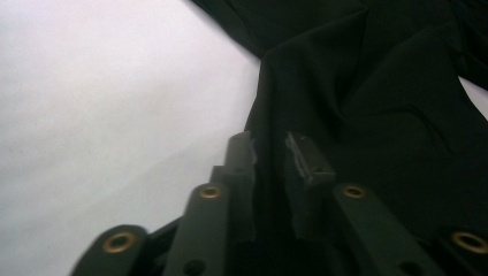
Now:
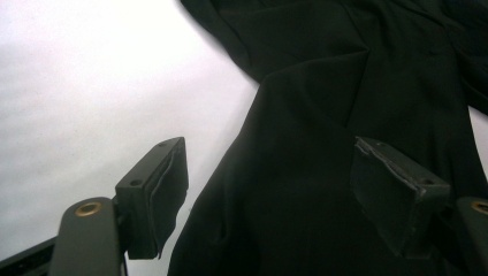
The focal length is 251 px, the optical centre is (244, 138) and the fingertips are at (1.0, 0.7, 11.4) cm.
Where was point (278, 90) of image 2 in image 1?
[280, 65]
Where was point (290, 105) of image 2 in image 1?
[293, 79]
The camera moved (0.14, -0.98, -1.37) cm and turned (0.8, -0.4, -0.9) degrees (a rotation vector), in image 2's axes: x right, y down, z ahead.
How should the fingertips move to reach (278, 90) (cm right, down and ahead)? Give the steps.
Same point in image 1: (280, 65)
Lens distortion: small
Without the rotation = (280, 65) rotated by (-0.8, 0.4, 0.9) degrees = (283, 69)
Parallax in y = 69 − 90 = -21 px
Pixels from centre = 69 − 138 = -69 px
Depth = (focal length × move down − pixels from centre × move ahead) / parallax = (251 × (-0.98) − (-69) × (-1.37)) / (-21) = (-245.98 − 94.53) / (-21) = -340.51 / (-21) = 16.2 cm
Right of the camera = (x − centre x) × depth / focal length = (278 − 244) × 16.2 / 251 = 2.2 cm
Down from the camera = (y − centre y) × depth / focal length = (90 − 138) × 16.2 / 251 = -3.1 cm
From the fingertips = (right, down, depth) − fingertips = (2.2, -3.1, 16.2) − (1.0, 0.7, 11.4) = (1.2, -3.8, 4.8) cm
Between the fingers? no
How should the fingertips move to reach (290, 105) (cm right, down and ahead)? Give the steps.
Same point in image 1: (293, 79)
Lens distortion: small
Without the rotation = (293, 79) rotated by (-0.8, 0.4, 0.9) degrees = (296, 83)
Parallax in y = 83 − 105 = -22 px
Pixels from centre = 83 − 138 = -55 px
Depth = (focal length × move down − pixels from centre × move ahead) / parallax = (251 × (-0.98) − (-55) × (-1.37)) / (-22) = (-245.98 − 75.35) / (-22) = -321.33 / (-22) = 14.6 cm
Right of the camera = (x − centre x) × depth / focal length = (290 − 244) × 14.6 / 251 = 2.7 cm
Down from the camera = (y − centre y) × depth / focal length = (105 − 138) × 14.6 / 251 = -1.9 cm
From the fingertips = (right, down, depth) − fingertips = (2.7, -1.9, 14.6) − (1.0, 0.7, 11.4) = (1.7, -2.6, 3.2) cm
Between the fingers? no
